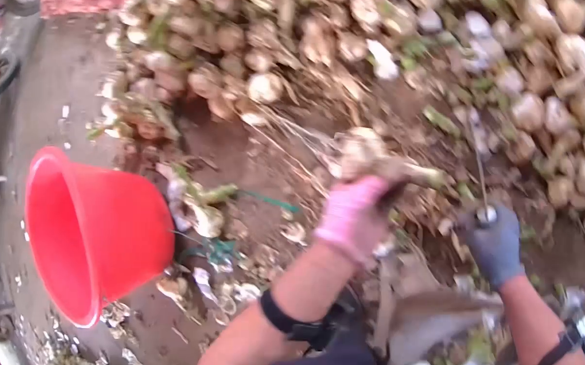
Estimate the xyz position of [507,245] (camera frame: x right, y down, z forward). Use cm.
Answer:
(25.7, 9.0, 29.4)

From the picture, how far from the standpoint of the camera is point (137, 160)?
66.0 centimetres

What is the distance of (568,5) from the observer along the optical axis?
233 mm

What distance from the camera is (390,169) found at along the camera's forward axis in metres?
0.29

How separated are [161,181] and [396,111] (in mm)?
493

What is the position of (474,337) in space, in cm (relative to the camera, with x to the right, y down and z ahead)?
(28.4, 28.3, 39.0)

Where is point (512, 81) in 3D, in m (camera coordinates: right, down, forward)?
(0.349, -0.156, 0.361)

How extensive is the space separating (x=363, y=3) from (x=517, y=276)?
45.1cm

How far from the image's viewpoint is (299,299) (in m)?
0.29

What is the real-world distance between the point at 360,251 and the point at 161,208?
16.51 inches

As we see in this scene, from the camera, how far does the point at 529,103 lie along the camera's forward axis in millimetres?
337

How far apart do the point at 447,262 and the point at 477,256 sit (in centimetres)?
11.7

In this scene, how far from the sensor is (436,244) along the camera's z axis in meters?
0.43

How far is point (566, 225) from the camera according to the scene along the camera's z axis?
0.36 m

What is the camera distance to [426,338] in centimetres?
42.8

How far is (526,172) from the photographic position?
37.9 cm

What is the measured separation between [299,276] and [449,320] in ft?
1.02
